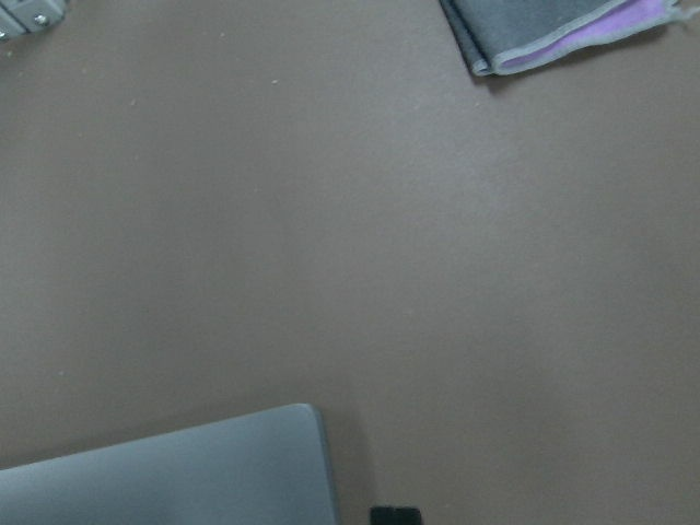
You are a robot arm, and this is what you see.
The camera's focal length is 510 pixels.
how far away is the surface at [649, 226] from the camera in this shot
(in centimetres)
25.9 cm

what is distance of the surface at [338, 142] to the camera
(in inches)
12.0 in

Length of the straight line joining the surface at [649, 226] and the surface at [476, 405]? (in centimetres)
12.7 cm

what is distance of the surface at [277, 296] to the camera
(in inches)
11.2 in

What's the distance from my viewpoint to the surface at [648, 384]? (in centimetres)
23.8 cm

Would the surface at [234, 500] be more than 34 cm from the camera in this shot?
no

